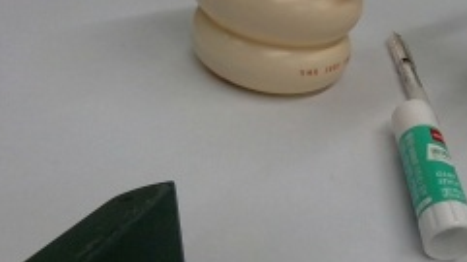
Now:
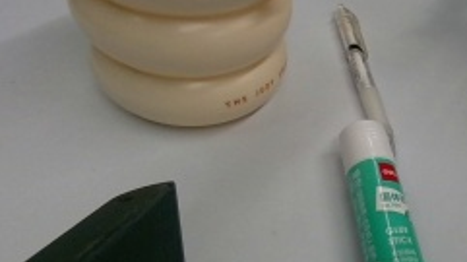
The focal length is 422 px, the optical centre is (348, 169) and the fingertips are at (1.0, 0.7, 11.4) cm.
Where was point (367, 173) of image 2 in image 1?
[419, 134]
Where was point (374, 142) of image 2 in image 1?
[425, 115]
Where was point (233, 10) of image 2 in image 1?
out of view
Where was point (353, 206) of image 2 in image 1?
[404, 163]
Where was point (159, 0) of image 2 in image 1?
out of view
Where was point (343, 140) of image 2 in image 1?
[397, 116]
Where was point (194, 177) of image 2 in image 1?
[265, 132]
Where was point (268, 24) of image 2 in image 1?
[345, 8]
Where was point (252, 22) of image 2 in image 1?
[334, 4]
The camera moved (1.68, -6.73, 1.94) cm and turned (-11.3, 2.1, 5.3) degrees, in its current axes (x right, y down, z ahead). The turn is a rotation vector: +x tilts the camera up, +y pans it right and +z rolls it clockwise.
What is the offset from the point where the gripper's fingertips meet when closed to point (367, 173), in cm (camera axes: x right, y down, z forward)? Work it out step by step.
Match in image 1: (419, 134)
Lens distortion: small
Corrected for the turn = (419, 134) rotated by (11.3, -2.1, -5.3) degrees = (398, 42)
Disparity in y = 42 − 173 = -131 px
Pixels from centre = 42 − 169 = -127 px
Depth = (focal length × move down − pixels from centre × move ahead) / disparity = (422 × (-6.73) − (-127) × 1.94) / (-131) = (-2840.06 − (-246.38)) / (-131) = -2593.68 / (-131) = 19.8 cm
Right of the camera = (x − centre x) × depth / focal length = (367 − 348) × 19.8 / 422 = 0.9 cm
Down from the camera = (y − centre y) × depth / focal length = (173 − 169) × 19.8 / 422 = 0.2 cm
From the fingertips = (right, down, depth) − fingertips = (0.9, 0.2, 19.8) − (1.0, 0.7, 11.4) = (-0.1, -0.5, 8.4) cm
Between the fingers? no
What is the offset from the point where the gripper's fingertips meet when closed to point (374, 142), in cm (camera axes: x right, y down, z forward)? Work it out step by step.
Match in image 1: (425, 115)
Lens distortion: small
Corrected for the turn = (425, 115) rotated by (11.3, -2.1, -5.3) degrees = (403, 21)
Disparity in y = 21 − 142 = -121 px
Pixels from centre = 21 − 169 = -148 px
Depth = (focal length × move down − pixels from centre × move ahead) / disparity = (422 × (-6.73) − (-148) × 1.94) / (-121) = (-2840.06 − (-287.12)) / (-121) = -2552.94 / (-121) = 21.1 cm
Right of the camera = (x − centre x) × depth / focal length = (374 − 348) × 21.1 / 422 = 1.3 cm
Down from the camera = (y − centre y) × depth / focal length = (142 − 169) × 21.1 / 422 = -1.4 cm
From the fingertips = (right, down, depth) − fingertips = (1.3, -1.4, 21.1) − (1.0, 0.7, 11.4) = (0.3, -2.1, 9.7) cm
Between the fingers? no
